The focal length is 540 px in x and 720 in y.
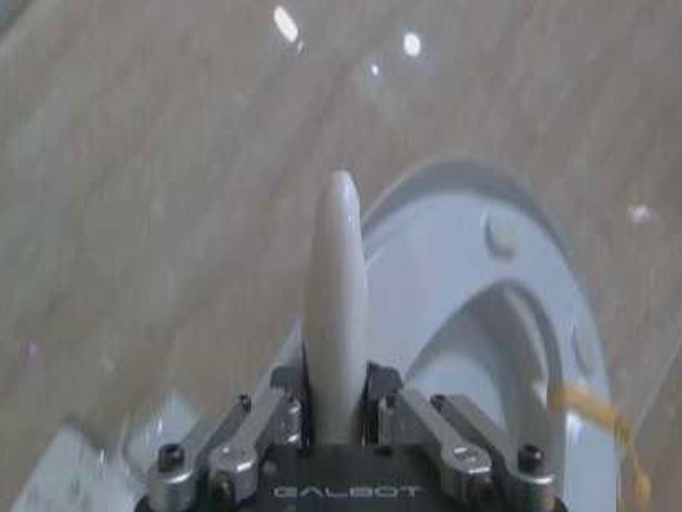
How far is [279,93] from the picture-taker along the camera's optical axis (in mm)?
762

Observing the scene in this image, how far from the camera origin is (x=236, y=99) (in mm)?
741

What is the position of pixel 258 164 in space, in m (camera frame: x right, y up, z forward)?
(-0.121, 0.098, 0.752)

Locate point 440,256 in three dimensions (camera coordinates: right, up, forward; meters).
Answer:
(0.089, 0.000, 0.498)

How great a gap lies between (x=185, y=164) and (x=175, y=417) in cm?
26.3

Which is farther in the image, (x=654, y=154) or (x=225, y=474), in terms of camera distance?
(x=654, y=154)

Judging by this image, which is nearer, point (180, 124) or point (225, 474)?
point (225, 474)

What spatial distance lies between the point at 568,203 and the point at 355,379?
85.9 centimetres

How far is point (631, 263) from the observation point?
0.991 metres

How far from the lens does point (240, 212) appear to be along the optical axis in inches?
29.30

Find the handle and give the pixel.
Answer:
(341, 284)

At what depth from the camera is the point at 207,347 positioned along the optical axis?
734 mm

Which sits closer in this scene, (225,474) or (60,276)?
(225,474)

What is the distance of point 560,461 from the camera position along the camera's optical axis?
0.537 m

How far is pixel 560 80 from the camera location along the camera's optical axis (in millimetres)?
933

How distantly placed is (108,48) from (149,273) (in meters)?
0.231

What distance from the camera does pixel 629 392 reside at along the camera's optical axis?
0.986 metres

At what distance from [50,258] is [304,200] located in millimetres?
345
